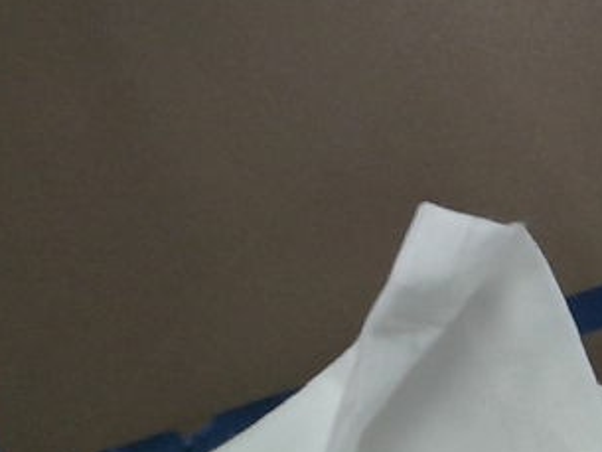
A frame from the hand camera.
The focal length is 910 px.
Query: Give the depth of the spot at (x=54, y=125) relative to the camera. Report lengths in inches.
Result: 9.3 inches.
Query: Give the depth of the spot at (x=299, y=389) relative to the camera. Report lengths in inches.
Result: 8.6 inches.
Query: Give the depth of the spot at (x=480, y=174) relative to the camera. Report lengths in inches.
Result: 8.6 inches.
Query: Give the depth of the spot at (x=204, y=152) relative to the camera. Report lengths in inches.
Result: 9.0 inches.
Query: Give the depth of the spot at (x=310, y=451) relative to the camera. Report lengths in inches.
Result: 8.1 inches.
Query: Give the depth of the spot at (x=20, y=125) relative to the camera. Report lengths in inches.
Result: 9.3 inches.
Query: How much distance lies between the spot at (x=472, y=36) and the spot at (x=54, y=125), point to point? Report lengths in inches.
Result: 4.2 inches.
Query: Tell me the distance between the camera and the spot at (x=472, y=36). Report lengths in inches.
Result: 8.8 inches.
